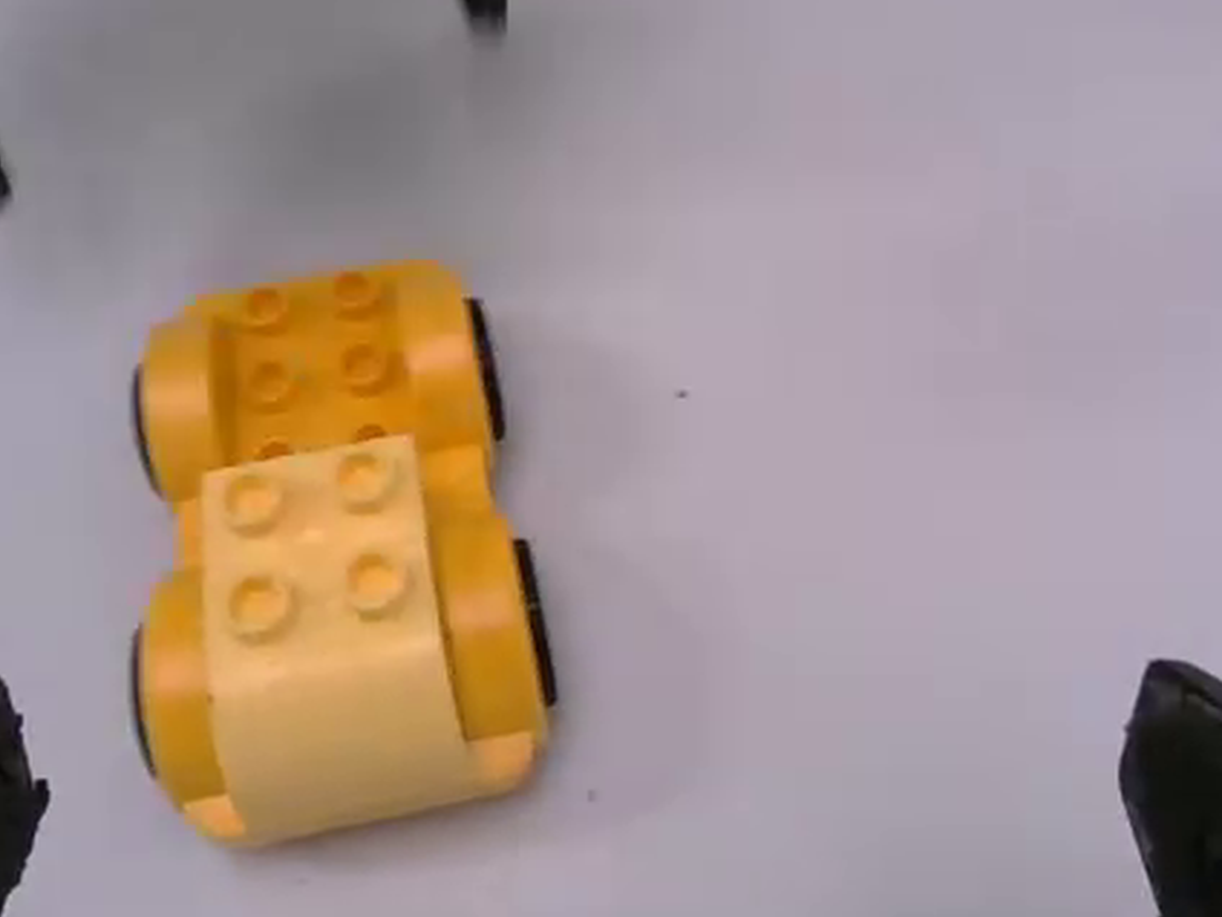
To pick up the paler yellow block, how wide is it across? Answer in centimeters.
about 5 cm

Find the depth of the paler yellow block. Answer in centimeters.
about 15 cm

